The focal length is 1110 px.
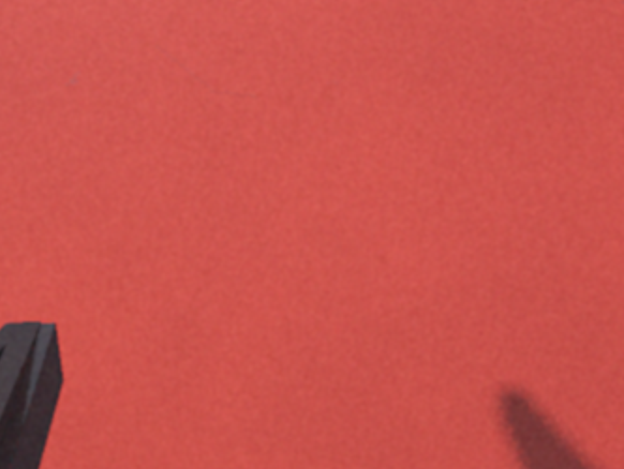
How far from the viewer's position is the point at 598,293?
0.792 ft

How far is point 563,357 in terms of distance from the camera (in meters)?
0.25

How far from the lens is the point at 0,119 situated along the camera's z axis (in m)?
0.22

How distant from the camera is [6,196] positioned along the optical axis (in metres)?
0.23

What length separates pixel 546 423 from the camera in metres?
0.26

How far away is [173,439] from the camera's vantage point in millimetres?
258

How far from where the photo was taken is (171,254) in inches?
9.28

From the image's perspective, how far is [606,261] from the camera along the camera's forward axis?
0.24m

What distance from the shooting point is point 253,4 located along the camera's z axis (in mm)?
211
